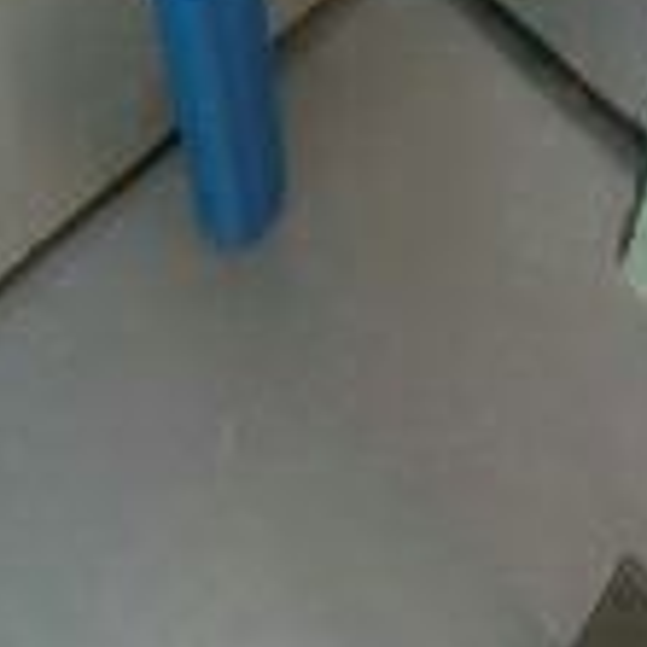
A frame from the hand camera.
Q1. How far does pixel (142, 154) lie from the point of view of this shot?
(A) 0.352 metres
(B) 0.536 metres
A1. (A) 0.352 metres

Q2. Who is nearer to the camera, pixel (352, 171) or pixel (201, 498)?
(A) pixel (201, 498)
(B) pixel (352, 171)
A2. (A) pixel (201, 498)

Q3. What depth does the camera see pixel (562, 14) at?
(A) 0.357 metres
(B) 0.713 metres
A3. (A) 0.357 metres

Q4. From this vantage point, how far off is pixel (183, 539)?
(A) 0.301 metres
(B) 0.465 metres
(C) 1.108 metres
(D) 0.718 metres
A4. (A) 0.301 metres

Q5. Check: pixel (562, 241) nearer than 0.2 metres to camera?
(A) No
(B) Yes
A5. (A) No

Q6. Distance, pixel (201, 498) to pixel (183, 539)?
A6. 0.011 metres

